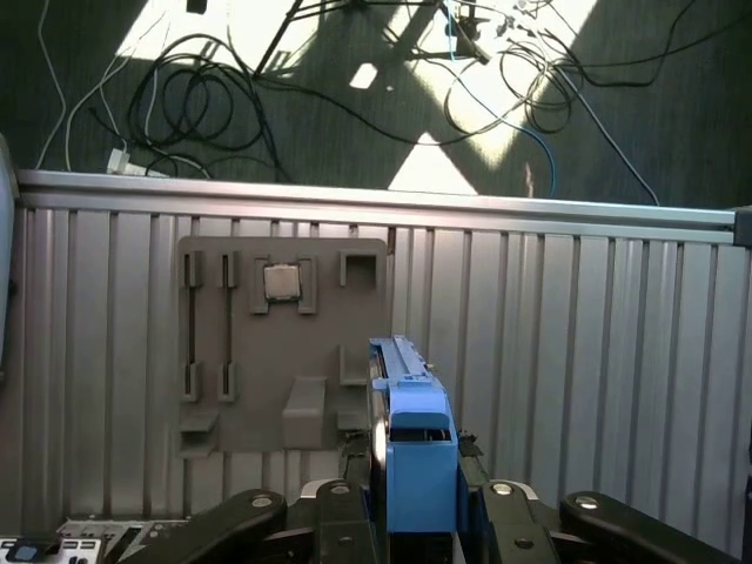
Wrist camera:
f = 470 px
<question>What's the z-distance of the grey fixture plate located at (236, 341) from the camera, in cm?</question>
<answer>46.3 cm</answer>
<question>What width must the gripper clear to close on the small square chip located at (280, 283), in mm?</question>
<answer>34 mm</answer>
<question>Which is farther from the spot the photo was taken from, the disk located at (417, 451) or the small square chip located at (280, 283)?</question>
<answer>The small square chip</answer>
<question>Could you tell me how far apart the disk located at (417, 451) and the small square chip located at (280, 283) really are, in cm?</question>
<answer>34.0 cm</answer>
